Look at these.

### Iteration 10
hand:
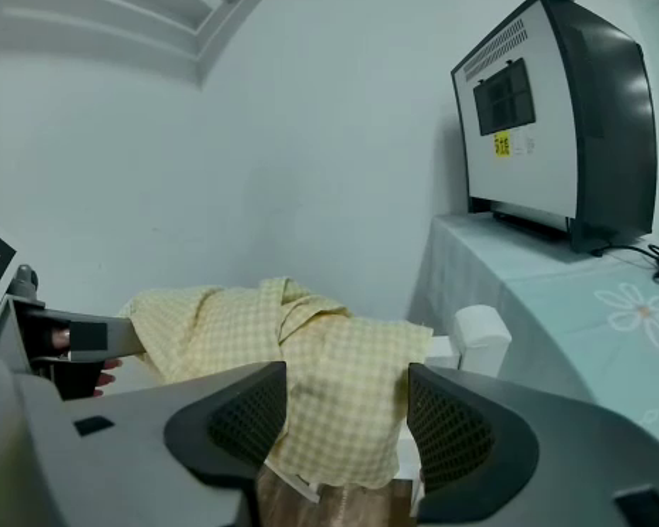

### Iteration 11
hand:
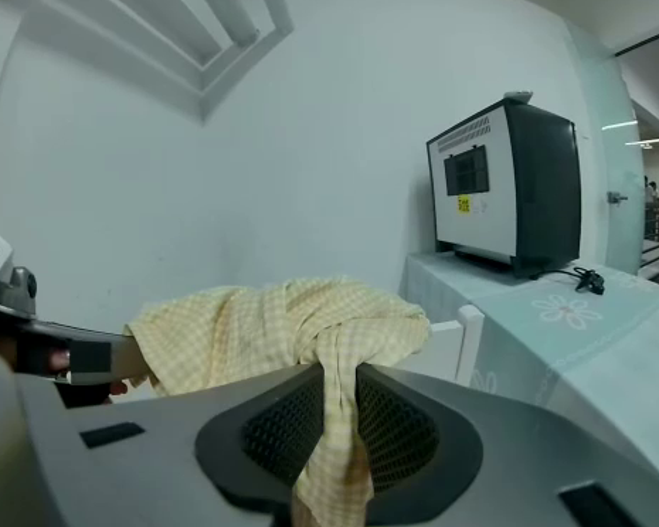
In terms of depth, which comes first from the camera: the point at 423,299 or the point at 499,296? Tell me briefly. It's the point at 499,296.
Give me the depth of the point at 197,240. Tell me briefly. Depth: 88.4 centimetres.
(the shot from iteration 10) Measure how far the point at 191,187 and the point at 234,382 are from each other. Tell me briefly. I get 99.0 centimetres.
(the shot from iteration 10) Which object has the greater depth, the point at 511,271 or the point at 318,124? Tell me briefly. The farther one is the point at 318,124.
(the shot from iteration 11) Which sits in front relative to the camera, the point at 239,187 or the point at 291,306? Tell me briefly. The point at 291,306.
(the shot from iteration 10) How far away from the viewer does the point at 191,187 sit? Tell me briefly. Maybe 80.3 centimetres.
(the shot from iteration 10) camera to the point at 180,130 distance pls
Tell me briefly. About 72.6 centimetres.
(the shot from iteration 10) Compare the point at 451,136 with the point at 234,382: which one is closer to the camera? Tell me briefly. The point at 234,382.
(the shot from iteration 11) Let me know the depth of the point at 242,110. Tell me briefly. 88.0 centimetres or so.
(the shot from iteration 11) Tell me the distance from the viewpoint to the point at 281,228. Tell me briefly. Somewhere near 100.1 centimetres.
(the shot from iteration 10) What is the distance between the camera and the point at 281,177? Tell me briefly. The camera is 86.5 centimetres from the point at 281,177.
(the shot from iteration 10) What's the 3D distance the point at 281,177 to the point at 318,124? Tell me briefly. Close to 26.8 centimetres.
